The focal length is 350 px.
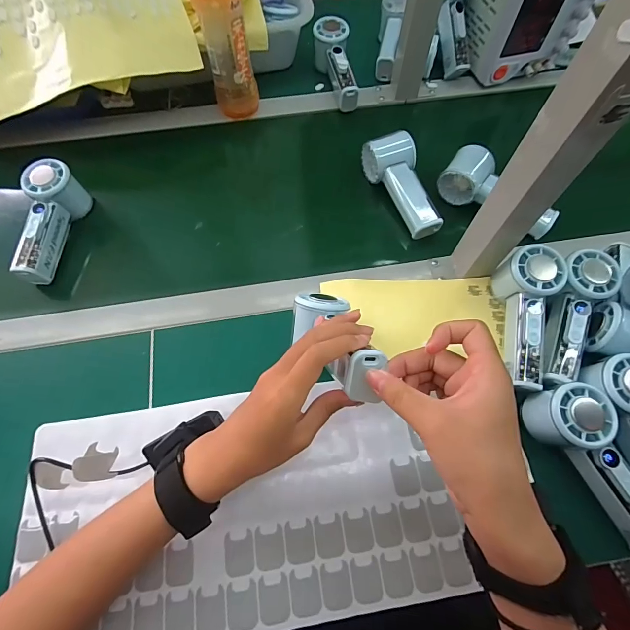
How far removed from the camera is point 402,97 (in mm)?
567

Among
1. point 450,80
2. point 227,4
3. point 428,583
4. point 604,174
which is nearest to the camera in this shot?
point 428,583

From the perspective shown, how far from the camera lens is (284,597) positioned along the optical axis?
0.976 ft

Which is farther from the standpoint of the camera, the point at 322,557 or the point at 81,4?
the point at 81,4

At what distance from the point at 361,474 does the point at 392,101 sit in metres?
0.561

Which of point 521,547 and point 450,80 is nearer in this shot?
point 521,547

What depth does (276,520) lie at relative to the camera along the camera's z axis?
12.58 inches

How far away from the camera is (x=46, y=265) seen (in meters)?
0.429

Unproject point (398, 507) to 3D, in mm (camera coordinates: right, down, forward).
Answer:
(78, 180, 327)

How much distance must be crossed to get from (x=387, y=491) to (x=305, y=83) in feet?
2.238

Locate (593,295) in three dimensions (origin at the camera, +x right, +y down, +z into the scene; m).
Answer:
(0.291, -0.021, 0.366)

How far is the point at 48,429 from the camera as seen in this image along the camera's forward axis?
0.357m

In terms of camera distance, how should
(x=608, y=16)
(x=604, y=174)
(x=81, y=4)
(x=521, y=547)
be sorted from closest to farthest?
(x=521, y=547) < (x=608, y=16) < (x=81, y=4) < (x=604, y=174)

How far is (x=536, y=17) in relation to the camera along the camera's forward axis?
1.600ft

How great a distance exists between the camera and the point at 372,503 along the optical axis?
1.080 ft

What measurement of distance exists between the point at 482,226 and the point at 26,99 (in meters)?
0.595

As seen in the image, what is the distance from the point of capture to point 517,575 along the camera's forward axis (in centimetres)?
19.6

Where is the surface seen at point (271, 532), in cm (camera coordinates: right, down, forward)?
(-3.9, 19.6, 31.5)

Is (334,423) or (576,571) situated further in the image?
(334,423)

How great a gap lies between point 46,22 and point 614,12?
647 millimetres

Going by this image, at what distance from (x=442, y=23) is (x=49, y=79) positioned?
0.582 meters

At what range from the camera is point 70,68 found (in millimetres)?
473

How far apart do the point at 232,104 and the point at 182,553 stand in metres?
0.573
